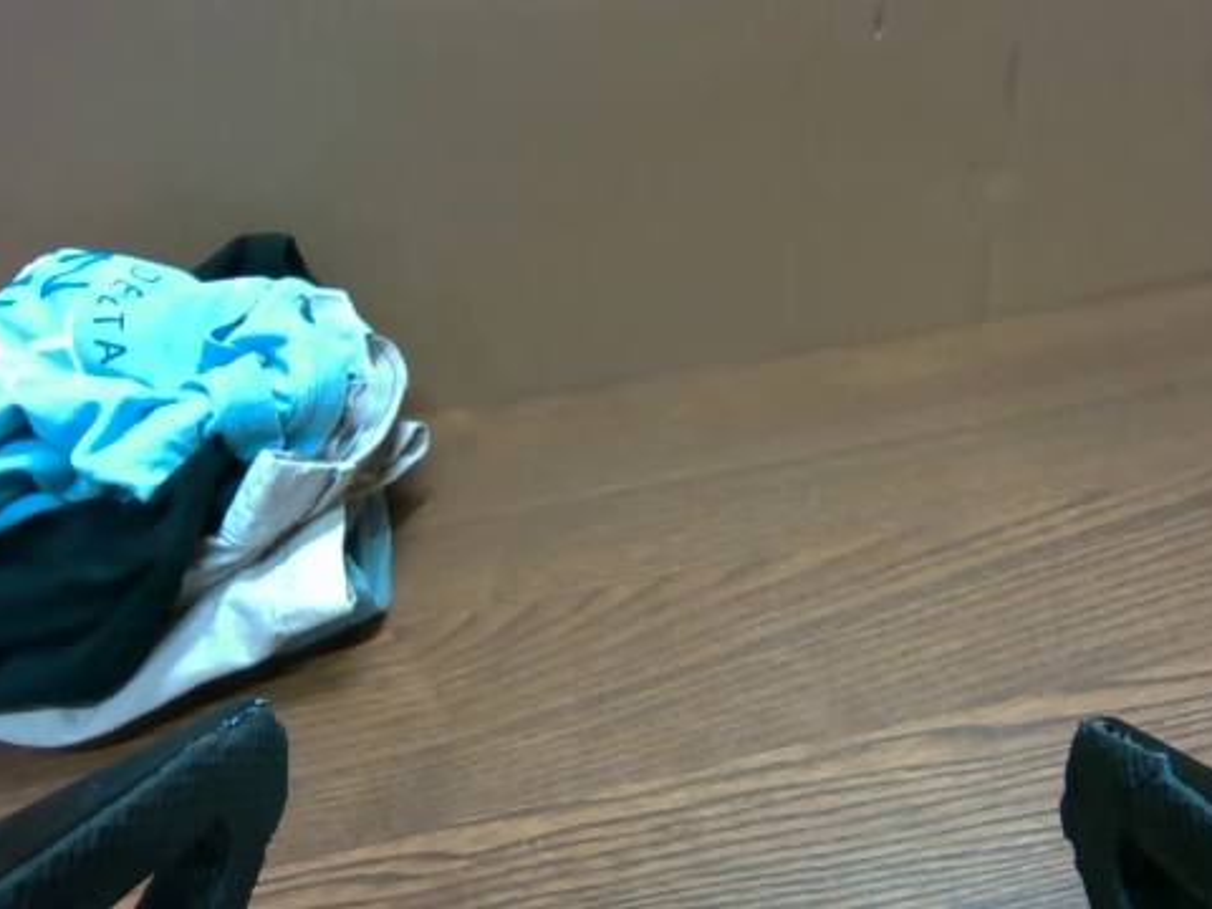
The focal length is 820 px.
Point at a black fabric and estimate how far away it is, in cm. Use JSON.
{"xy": [18, 619], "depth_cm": 30.4}
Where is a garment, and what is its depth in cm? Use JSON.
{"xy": [119, 357], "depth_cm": 39.7}
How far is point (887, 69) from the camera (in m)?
0.543
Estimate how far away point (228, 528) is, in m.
0.335
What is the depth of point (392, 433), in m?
0.448
